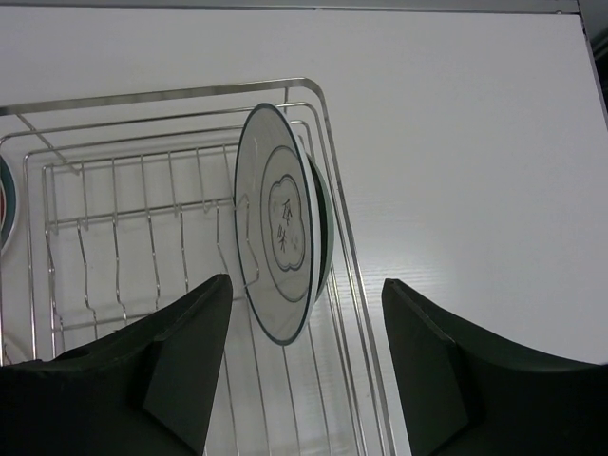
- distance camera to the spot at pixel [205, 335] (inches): 4.5
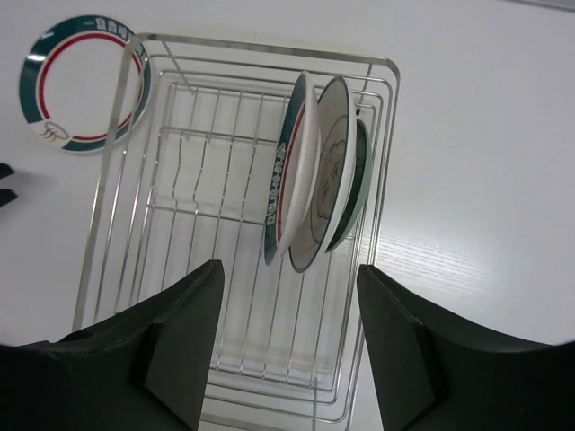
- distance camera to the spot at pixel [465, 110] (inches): 18.2
